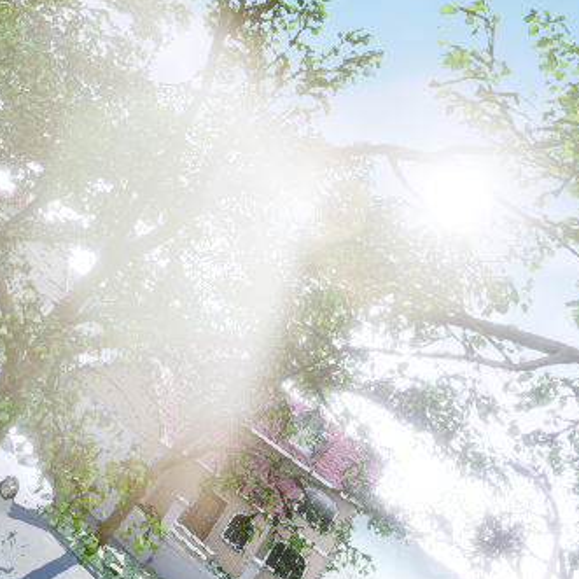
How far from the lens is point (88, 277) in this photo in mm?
11352

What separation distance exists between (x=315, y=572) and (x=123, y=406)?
520 inches

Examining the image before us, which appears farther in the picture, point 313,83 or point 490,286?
point 490,286

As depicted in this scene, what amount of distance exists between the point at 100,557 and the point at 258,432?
1424cm

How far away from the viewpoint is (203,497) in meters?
31.6

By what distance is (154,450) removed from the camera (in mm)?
28846

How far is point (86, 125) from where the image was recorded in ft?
38.4

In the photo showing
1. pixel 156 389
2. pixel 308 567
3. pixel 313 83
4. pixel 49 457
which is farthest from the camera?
pixel 308 567

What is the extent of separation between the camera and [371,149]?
9612mm

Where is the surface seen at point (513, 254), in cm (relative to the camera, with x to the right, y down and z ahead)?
(419, -73, 1039)

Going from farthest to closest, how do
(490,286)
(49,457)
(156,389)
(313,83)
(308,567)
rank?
(308,567), (156,389), (490,286), (49,457), (313,83)

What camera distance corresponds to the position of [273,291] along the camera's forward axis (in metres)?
10.0

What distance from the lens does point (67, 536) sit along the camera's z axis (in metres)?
20.0

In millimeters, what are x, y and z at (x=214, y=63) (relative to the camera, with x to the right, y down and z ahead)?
(-1198, -3647, 8516)

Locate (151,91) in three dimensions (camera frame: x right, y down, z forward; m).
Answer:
(-4.93, -7.17, 19.24)

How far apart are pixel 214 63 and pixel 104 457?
20.2m

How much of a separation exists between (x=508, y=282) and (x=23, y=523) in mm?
16508

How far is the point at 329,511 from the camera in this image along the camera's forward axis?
32550mm

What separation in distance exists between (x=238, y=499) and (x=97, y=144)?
77.3 feet

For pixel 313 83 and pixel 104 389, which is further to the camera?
pixel 104 389

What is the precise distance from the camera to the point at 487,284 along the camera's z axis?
10.3 m

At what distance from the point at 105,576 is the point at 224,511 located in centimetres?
1214
